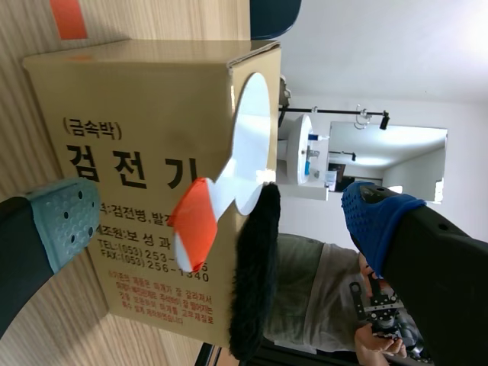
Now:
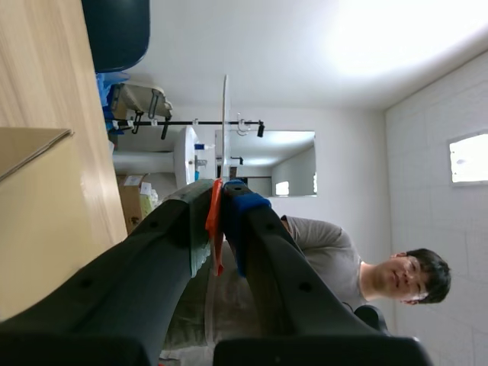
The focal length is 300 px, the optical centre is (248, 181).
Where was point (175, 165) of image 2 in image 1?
[288, 154]
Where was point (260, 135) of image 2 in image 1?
[383, 127]
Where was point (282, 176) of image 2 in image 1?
[396, 179]
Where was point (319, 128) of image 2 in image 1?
[452, 126]
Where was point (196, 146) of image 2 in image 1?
[310, 136]
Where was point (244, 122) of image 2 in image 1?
[366, 112]
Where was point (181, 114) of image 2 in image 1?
[297, 103]
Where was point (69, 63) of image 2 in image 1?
[237, 23]
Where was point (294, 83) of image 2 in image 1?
[430, 73]
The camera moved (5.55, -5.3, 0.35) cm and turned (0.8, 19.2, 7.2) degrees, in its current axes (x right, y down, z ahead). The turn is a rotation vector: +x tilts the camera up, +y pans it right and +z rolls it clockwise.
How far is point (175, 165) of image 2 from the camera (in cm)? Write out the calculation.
In image 1: (288, 154)
Lens distortion: small
Corrected for the turn = (288, 154) rotated by (-0.8, -19.2, -7.2) degrees = (183, 159)
Disparity in x = 183 − 175 = 8 px, too small to triangulate
Depth ≈ 226.8 cm
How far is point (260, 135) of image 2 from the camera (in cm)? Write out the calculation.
In image 1: (383, 127)
Lens distortion: small
Corrected for the turn = (383, 127) rotated by (-0.8, -19.2, -7.2) degrees = (268, 126)
Disparity in y = 126 − 135 = -9 px, too small to triangulate
Depth ≈ 191.8 cm
